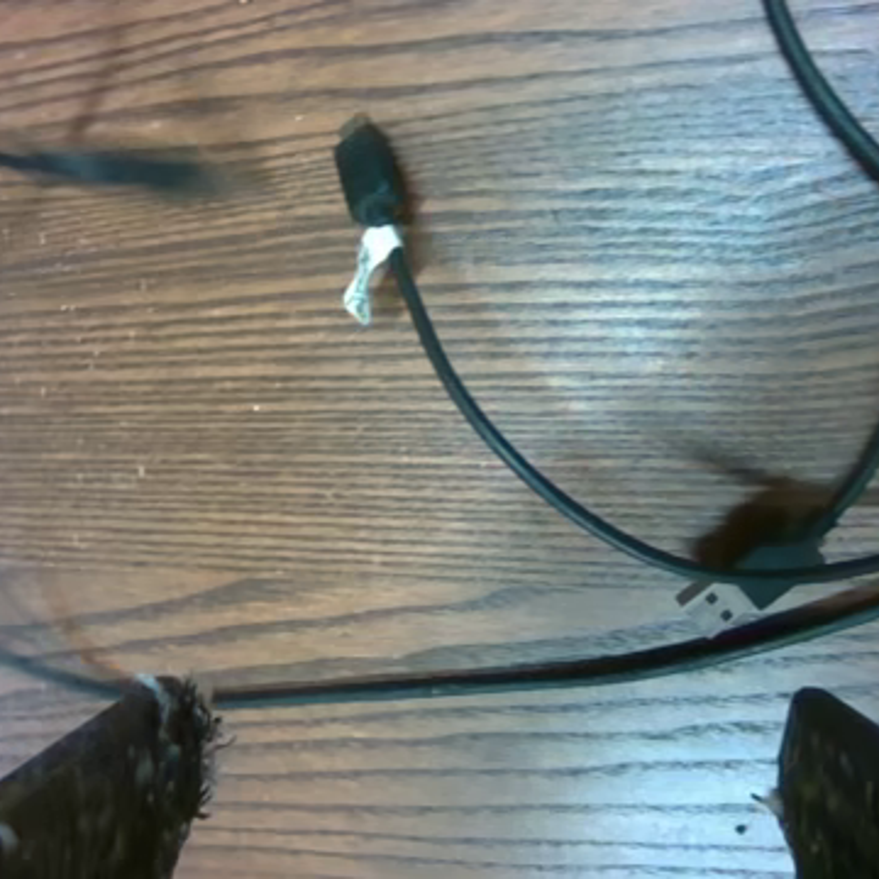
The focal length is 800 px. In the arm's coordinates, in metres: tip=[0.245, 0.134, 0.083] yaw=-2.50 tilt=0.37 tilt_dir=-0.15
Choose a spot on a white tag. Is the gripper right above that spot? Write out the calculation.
White tag: pixel (382, 240)
Where the gripper would land: (601, 542)
Gap right in the picture ≈ -0.049 m
Gap up in the picture ≈ 0.063 m
Picture right, in the arm's axes = (cos(yaw), sin(yaw)) = (cos(-2.50), sin(-2.50)) = (-0.801, -0.598)
Picture up, in the arm's axes = (-sin(yaw), cos(yaw)) = (0.598, -0.801)
Move = gap right · picture right + gap up · picture up = -0.049 · (-0.801, -0.598) + 0.063 · (0.598, -0.801) = (0.077, -0.021) m
Goal = tip + move = (0.245, 0.134) + (0.077, -0.021) = (0.322, 0.113) m
Distance to move = √(0.077² + (-0.021)²) = 0.080 m
Lined up (within 0.02 m)? 0.080 ≥ 0.02, so no
